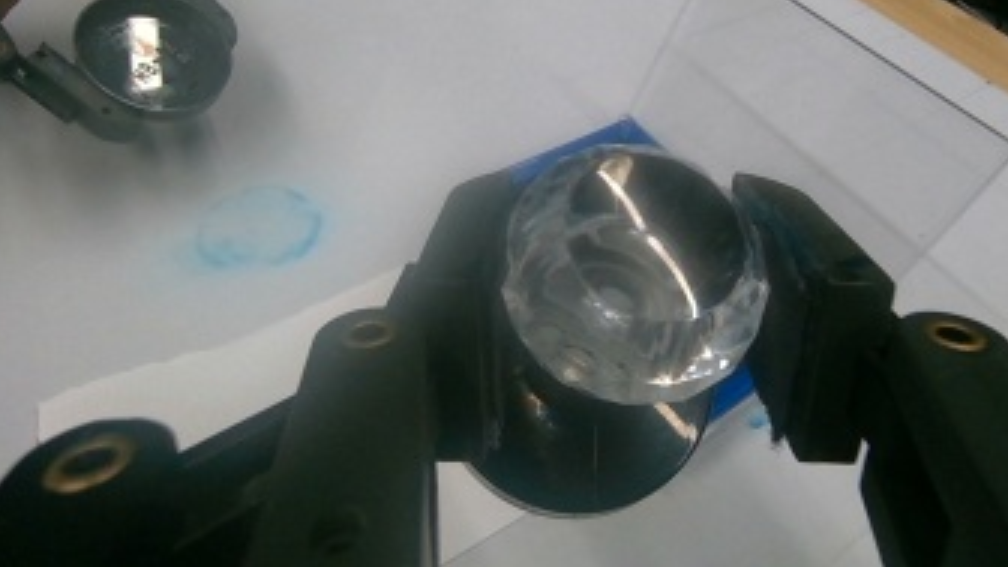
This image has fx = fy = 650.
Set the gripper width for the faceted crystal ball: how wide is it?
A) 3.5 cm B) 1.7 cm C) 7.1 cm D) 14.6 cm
A)
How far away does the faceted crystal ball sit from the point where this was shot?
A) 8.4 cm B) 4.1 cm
A)
